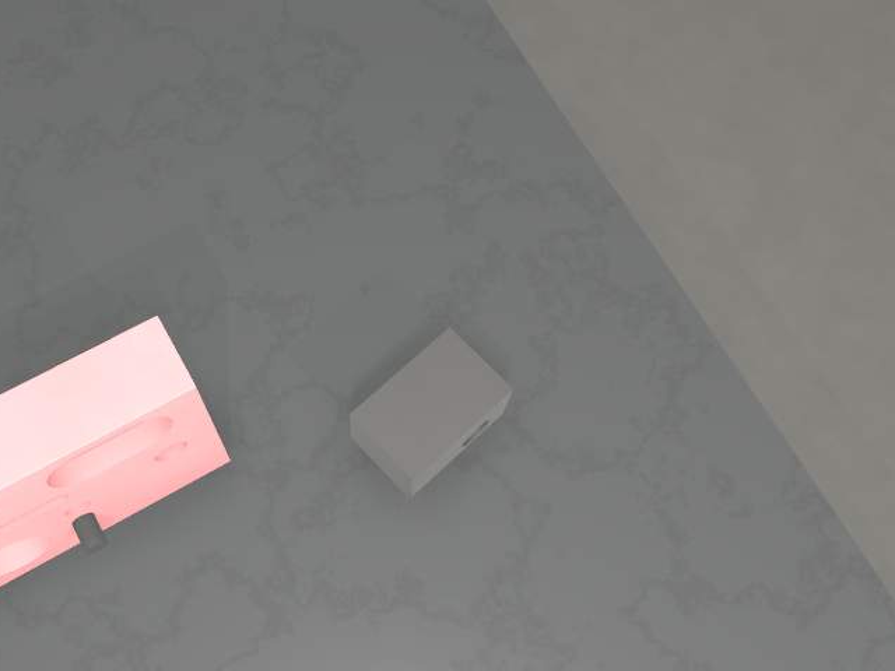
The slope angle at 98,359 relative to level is 0°.
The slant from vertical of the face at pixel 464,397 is 90°.
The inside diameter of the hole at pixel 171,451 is 0.023 meters.
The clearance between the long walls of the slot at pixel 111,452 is 0.045 meters.
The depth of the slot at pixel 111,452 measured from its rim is 0.016 meters.
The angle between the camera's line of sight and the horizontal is 67°.
